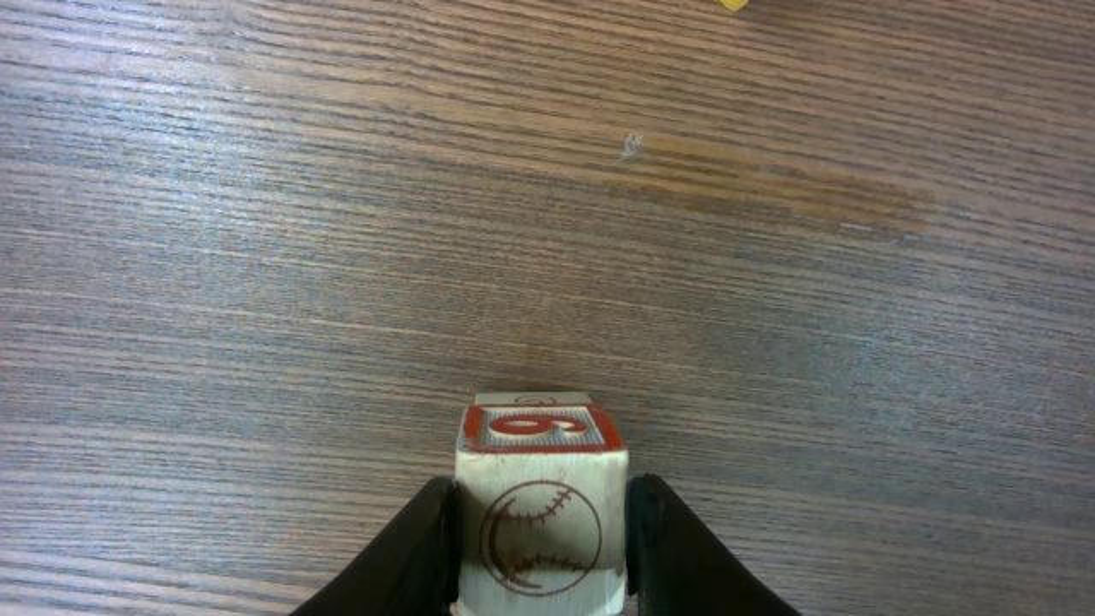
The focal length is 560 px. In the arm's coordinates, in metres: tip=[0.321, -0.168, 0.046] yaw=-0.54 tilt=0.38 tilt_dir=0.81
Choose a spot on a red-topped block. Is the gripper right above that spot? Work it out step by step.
Red-topped block: at (539, 526)
Where the gripper would land: (542, 505)
Error right in the picture ≈ -0.001 m
Error up in the picture ≈ -0.002 m
Picture right, in the arm's axes = (cos(yaw), sin(yaw)) = (cos(-0.54), sin(-0.54)) = (0.858, -0.514)
Picture up, in the arm's axes = (-sin(yaw), cos(yaw)) = (0.514, 0.858)
Move = error right × picture right + error up × picture up = -0.001 × (0.858, -0.514) + (-0.002) × (0.514, 0.858) = (-0.002, -0.001) m
Target = tip + move = (0.321, -0.168) + (-0.002, -0.001) = (0.319, -0.169) m
Length of the move = √((-0.002)² + (-0.001)²) = 0.002 m
Lined up (within 0.02 m)? 0.002 < 0.02, so yes
